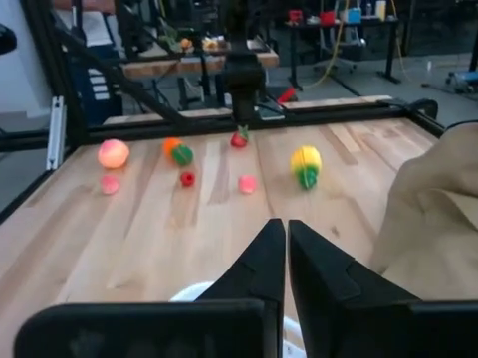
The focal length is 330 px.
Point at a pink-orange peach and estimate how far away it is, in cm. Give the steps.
Location: (115, 149)
Edge pixels: (98, 154), (128, 154)
Span in the image = 128 − 98 = 30 px
Physical span ≈ 5.1 cm
Distance = focal length × physical span ÷ span in the image = 330 × 5.1 ÷ 30 = 56.1 cm
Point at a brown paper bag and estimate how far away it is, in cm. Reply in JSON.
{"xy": [473, 245], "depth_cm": 29.4}
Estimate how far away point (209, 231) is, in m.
0.411
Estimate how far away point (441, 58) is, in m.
4.441
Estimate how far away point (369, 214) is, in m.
0.424
